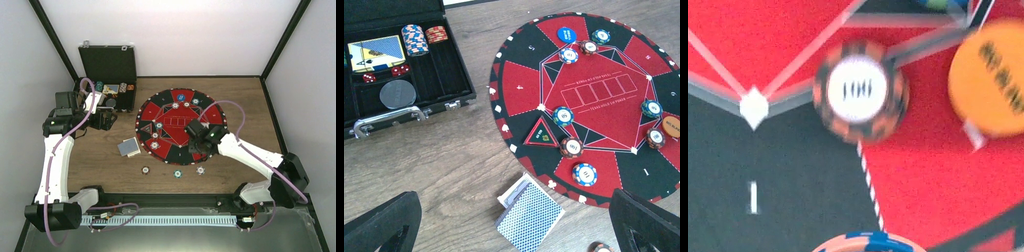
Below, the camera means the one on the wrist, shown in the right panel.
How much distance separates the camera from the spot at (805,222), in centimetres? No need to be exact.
about 19 centimetres
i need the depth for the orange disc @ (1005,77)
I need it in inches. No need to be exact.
about 7 inches
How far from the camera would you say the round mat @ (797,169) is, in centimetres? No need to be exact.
about 19 centimetres
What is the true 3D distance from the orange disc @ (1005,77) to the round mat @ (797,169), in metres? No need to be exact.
about 0.11 metres
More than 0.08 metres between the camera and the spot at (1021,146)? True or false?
true
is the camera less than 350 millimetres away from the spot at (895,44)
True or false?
true
